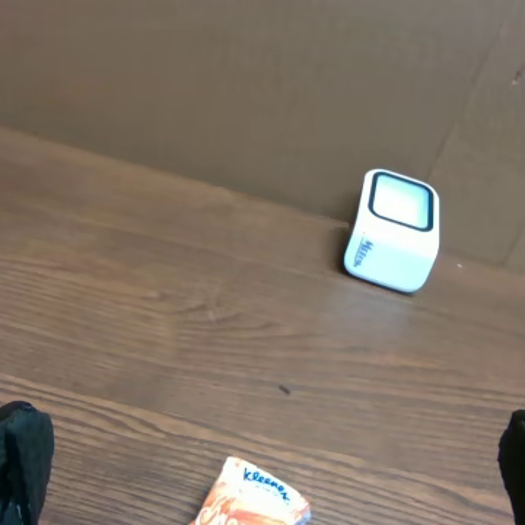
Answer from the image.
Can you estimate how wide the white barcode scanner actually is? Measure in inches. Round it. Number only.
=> 3
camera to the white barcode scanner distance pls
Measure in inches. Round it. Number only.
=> 19
